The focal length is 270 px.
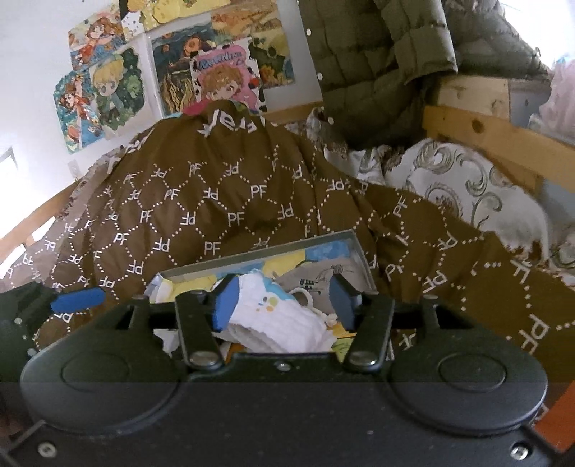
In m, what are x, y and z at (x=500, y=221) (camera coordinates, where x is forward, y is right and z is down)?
(0.299, 0.314, 0.002)

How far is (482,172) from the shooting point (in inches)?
13.65

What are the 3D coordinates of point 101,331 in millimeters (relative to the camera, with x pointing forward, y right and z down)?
(56, -51, 31)

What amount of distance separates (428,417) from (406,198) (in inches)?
16.97

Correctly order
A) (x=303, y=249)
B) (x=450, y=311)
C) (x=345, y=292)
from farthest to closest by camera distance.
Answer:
(x=303, y=249) → (x=345, y=292) → (x=450, y=311)

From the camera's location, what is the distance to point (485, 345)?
5.0 centimetres

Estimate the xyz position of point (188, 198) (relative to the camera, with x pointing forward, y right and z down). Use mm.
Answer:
(546, -210, -47)

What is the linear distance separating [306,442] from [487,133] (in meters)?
0.49

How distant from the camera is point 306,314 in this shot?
0.24 meters

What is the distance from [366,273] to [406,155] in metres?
0.28

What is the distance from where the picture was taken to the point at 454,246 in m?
0.28

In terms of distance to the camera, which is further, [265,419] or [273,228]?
[273,228]

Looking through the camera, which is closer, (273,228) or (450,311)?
(450,311)

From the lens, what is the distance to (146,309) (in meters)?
0.07

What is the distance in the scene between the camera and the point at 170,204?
1.754 feet

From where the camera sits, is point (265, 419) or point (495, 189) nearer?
point (265, 419)

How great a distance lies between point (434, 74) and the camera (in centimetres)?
46.8

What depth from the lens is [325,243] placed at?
0.42 m

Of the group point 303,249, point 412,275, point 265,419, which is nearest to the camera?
point 265,419

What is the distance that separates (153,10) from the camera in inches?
29.02

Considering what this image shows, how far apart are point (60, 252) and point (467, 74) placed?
97.9 centimetres

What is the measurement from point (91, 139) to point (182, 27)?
0.62 meters

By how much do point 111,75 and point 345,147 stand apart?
98.9 centimetres
